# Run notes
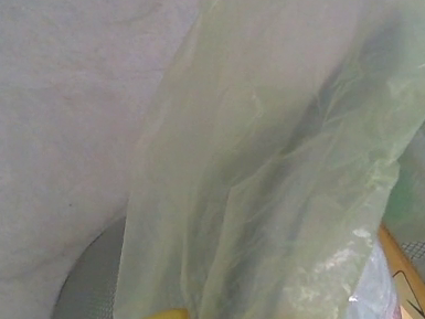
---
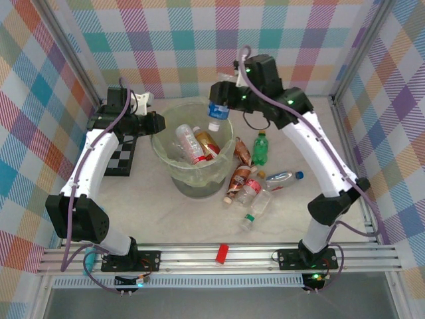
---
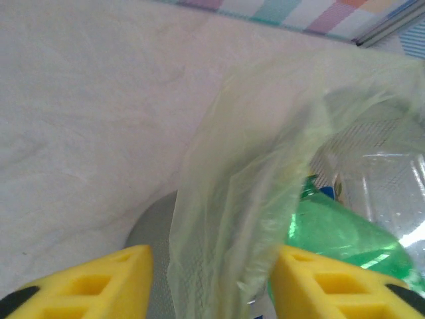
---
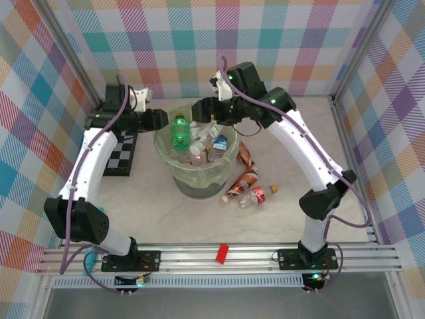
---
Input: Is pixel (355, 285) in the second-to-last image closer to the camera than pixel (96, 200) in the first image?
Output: Yes
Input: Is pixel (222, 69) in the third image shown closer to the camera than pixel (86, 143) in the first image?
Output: No
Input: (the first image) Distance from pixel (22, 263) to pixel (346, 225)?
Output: Roughly 0.288m
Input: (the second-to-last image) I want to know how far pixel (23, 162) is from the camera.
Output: Roughly 0.300m
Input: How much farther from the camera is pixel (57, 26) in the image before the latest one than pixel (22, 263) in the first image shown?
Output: 0.052m
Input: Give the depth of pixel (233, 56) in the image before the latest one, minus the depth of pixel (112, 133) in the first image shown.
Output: 0.139m
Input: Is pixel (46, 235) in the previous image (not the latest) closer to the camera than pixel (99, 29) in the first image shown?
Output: Yes
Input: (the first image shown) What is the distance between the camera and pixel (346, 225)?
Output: Roughly 0.067m
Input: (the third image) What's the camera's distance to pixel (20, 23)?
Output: Roughly 0.333m
